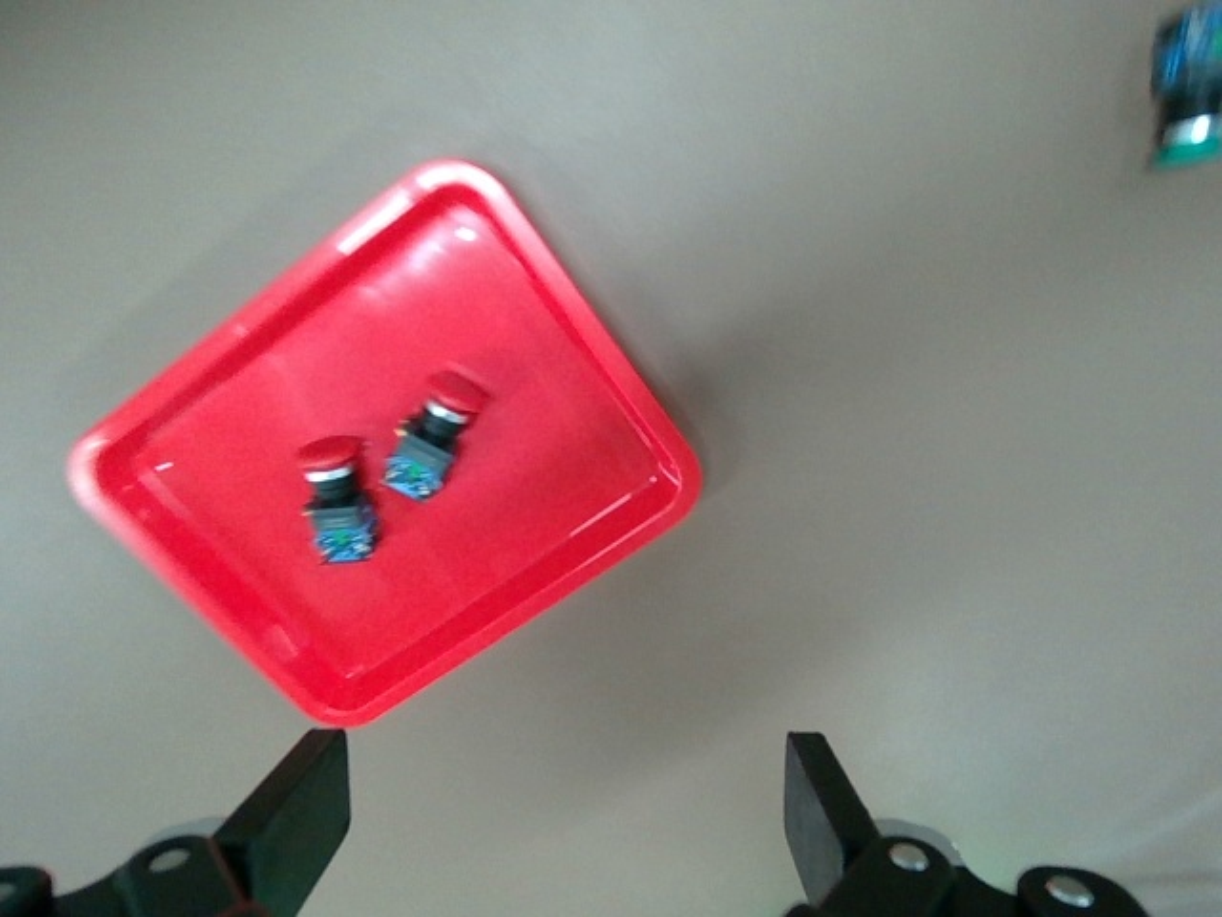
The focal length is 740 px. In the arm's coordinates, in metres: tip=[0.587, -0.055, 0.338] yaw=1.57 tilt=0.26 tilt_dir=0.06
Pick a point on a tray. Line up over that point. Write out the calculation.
Tray: pixel (575, 469)
Where the gripper would land: (590, 387)
Offset right in the image ≈ -0.012 m
Offset up in the image ≈ -0.057 m
Image right, in the arm's axes = (cos(yaw), sin(yaw)) = (cos(1.57), sin(1.57)) = (0.001, 1.000)
Image up, in the arm's axes = (-sin(yaw), cos(yaw)) = (-1.000, 0.001)
Move = offset right × image right + offset up × image up = -0.012 × (0.001, 1.000) + (-0.057) × (-1.000, 0.001) = (0.057, -0.012) m
Target = tip + move = (0.587, -0.055) + (0.057, -0.012) = (0.644, -0.067) m
Length of the move = √(0.057² + (-0.012)²) = 0.058 m
Lined up before moving (within 0.02 m)? 0.058 ≥ 0.02, so no
